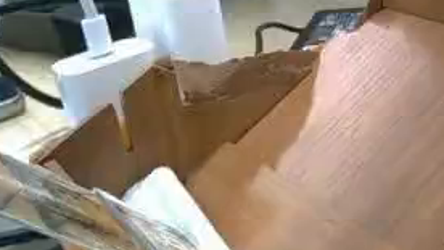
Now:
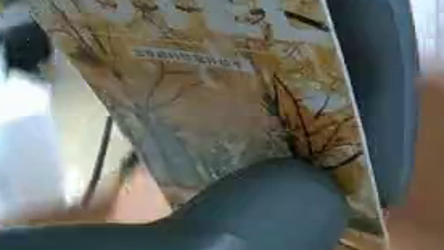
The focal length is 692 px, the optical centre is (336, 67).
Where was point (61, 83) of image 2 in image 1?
hidden
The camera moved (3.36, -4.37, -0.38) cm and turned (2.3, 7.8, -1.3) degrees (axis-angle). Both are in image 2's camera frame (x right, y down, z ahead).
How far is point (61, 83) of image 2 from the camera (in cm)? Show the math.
In image 1: hidden, so can't triangulate
Depth by eye ≈ 62.2 cm
